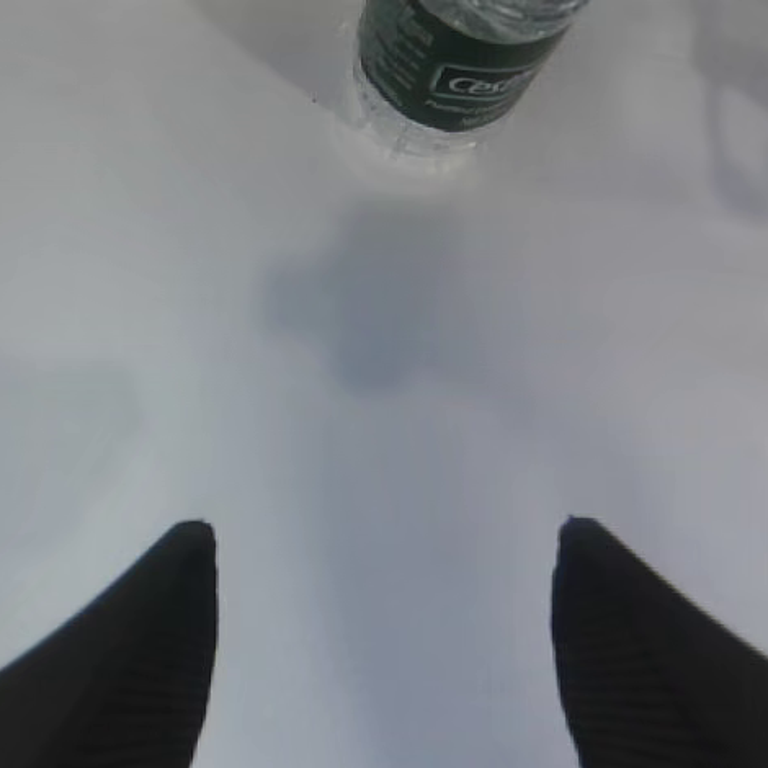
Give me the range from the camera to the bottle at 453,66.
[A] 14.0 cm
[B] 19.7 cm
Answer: [B] 19.7 cm
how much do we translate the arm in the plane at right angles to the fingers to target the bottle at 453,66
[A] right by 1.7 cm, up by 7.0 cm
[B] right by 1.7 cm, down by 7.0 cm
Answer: [A] right by 1.7 cm, up by 7.0 cm
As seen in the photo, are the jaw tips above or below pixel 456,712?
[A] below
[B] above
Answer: [B] above
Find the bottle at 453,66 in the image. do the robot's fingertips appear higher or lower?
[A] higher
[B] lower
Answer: [B] lower
